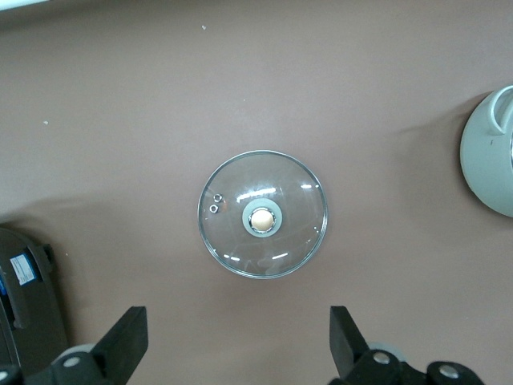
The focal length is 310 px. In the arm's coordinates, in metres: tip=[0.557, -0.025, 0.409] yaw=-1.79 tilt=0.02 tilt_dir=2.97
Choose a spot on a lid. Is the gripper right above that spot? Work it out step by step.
Lid: pixel (262, 208)
Spot straight below the gripper: (253, 207)
Offset right in the image ≈ 0.017 m
Offset up in the image ≈ -0.001 m
Image right, in the arm's axes = (cos(yaw), sin(yaw)) = (cos(-1.79), sin(-1.79)) = (-0.217, -0.976)
Image up, in the arm's axes = (-sin(yaw), cos(yaw)) = (0.976, -0.217)
Move = offset right × image right + offset up × image up = 0.017 × (-0.217, -0.976) + (-0.001) × (0.976, -0.217) = (-0.005, -0.016) m
New position = tip + move = (0.557, -0.025) + (-0.005, -0.016) = (0.552, -0.041) m
Distance to move = √((-0.005)² + (-0.016)²) = 0.017 m
Lined up (within 0.02 m)? 0.017 < 0.02, so yes
